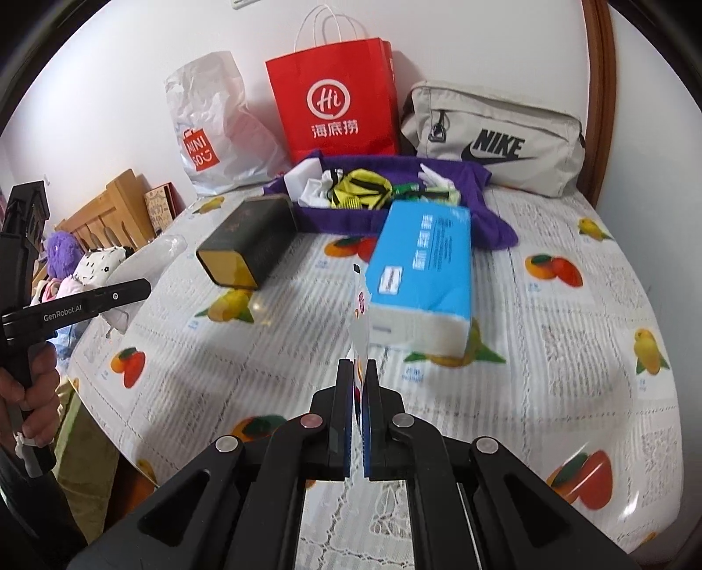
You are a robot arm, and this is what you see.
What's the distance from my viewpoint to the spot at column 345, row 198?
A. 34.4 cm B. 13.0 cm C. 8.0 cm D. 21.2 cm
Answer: A. 34.4 cm
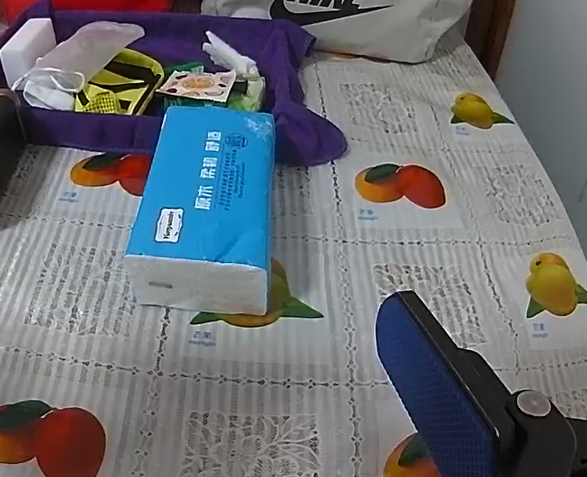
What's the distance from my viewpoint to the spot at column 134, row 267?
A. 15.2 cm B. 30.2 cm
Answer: B. 30.2 cm
